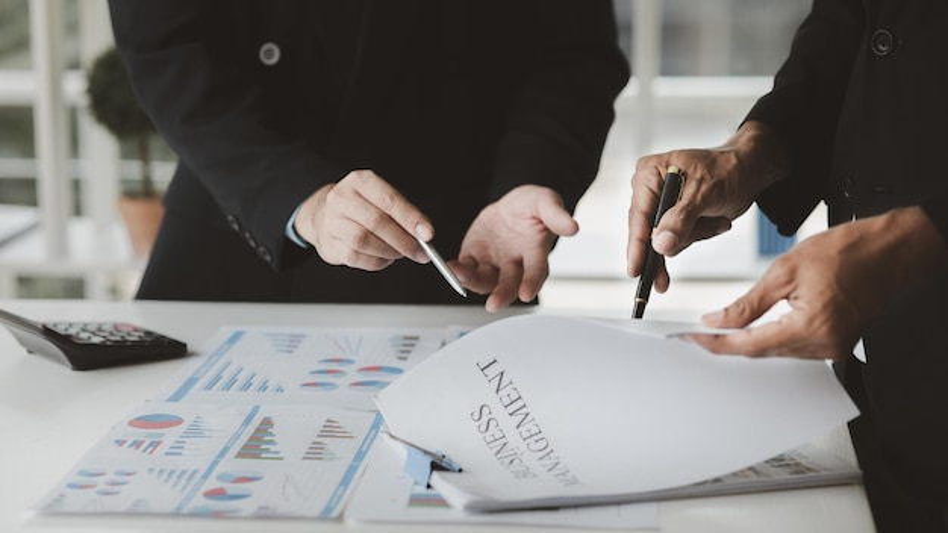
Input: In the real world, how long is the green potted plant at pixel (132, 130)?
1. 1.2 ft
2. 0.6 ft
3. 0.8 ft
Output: 1
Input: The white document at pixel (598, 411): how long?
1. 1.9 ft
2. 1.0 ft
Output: 2
